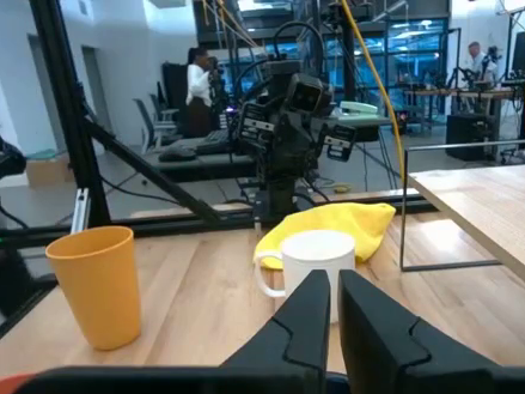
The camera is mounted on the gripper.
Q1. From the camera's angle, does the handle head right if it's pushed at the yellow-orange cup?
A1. No.

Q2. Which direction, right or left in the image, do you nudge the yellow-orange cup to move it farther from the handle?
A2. Left.

